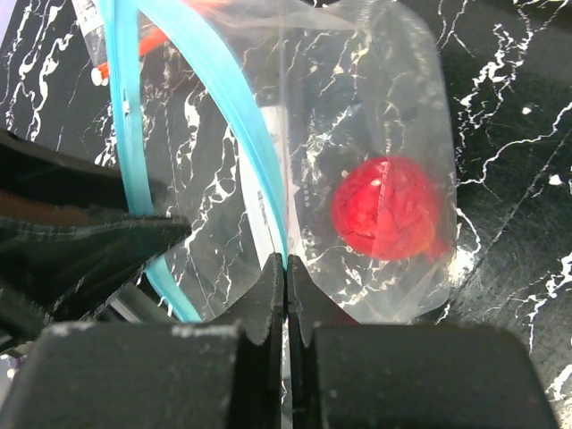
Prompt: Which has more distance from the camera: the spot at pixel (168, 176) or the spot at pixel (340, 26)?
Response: The spot at pixel (168, 176)

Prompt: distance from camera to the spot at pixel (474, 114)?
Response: 23.8 centimetres

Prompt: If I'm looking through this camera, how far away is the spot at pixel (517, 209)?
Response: 22.8 centimetres

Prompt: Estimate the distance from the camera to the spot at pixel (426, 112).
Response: 24.8 centimetres

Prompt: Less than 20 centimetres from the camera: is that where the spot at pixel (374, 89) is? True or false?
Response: False

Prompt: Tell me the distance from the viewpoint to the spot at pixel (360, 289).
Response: 26.3 centimetres

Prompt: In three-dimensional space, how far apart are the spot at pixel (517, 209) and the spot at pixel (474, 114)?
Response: 7.0 centimetres

